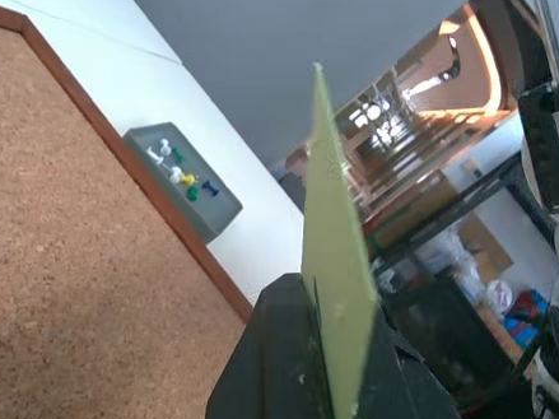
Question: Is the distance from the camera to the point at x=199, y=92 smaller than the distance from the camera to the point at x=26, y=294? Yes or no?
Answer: no

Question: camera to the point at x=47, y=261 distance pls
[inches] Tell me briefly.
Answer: The depth at the point at x=47, y=261 is 6.9 inches.

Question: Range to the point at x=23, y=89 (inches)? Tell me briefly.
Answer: The depth at the point at x=23, y=89 is 9.5 inches.

